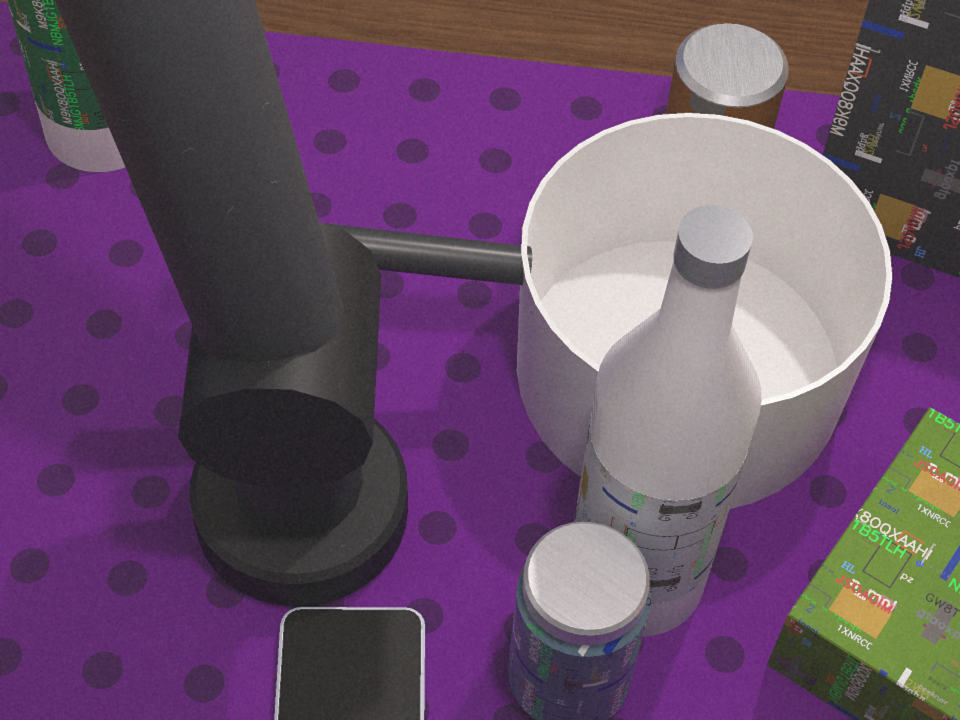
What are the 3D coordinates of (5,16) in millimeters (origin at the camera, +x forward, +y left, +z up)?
(1150, 324, 235)

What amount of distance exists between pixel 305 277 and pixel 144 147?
11.2 cm

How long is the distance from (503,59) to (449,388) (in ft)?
0.88

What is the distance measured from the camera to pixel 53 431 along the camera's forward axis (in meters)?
0.97

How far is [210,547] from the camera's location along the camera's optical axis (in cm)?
89.3

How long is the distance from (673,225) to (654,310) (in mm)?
58

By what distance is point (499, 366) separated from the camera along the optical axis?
1.00m

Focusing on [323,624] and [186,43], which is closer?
[186,43]

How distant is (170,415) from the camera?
0.97 meters

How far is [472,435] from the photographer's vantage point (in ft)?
3.19

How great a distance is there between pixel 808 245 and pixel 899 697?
0.29 meters

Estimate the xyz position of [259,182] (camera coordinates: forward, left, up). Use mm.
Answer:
(665, 87, 70)

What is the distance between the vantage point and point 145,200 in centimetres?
67.9

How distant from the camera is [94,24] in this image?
1.924ft

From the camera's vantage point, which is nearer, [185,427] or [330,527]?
[185,427]

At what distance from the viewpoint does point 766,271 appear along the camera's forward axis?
3.418ft

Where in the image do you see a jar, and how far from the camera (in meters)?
(578, 623), 0.780 meters
